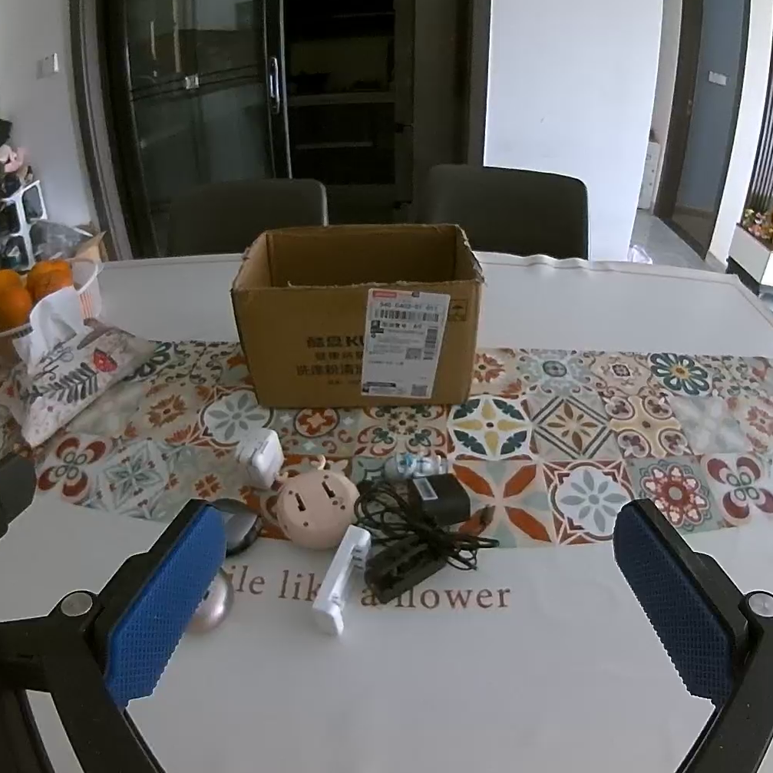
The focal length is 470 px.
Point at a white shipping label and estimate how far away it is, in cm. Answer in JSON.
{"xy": [405, 322], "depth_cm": 44.9}
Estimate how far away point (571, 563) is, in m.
0.363
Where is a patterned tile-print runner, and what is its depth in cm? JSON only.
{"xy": [559, 437], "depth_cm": 48.1}
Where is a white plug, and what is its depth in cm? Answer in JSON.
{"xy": [355, 548], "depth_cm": 33.0}
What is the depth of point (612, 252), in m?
1.716
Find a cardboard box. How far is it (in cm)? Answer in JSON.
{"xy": [345, 315], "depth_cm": 43.9}
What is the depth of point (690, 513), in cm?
39.3
